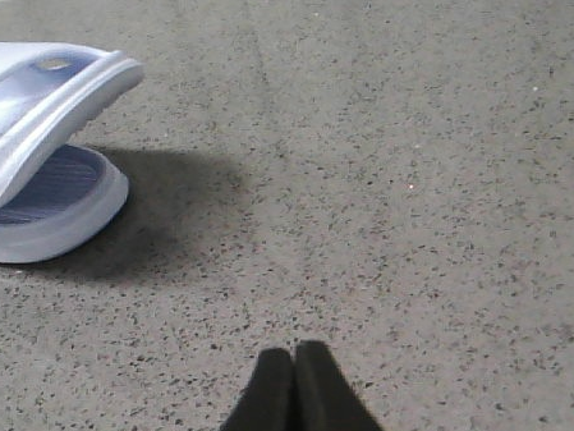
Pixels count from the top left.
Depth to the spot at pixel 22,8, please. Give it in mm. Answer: 653 millimeters
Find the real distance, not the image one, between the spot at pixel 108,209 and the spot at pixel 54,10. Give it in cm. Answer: 37.9 centimeters
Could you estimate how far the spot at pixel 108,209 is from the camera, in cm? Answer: 33.3 centimeters
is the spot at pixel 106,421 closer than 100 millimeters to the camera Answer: Nope
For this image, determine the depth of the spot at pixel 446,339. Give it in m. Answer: 0.237 meters
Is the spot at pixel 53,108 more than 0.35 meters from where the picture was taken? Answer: Nope
